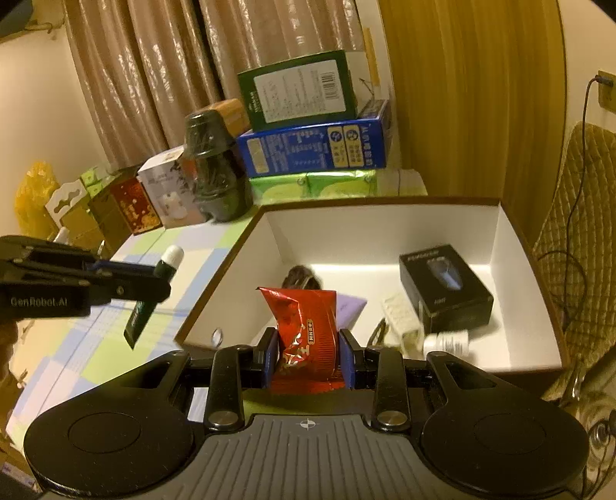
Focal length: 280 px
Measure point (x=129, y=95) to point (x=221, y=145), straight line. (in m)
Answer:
Roughly 1.450 metres in a straight line.
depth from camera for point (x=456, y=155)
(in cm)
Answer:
Close to 61.7 centimetres.
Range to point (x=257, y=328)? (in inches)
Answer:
15.5 inches from the camera.
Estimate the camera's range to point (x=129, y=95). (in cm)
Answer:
Around 129.4 centimetres.
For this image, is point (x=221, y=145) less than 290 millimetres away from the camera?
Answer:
no
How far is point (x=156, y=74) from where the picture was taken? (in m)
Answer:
Somewhere near 1.210 metres.
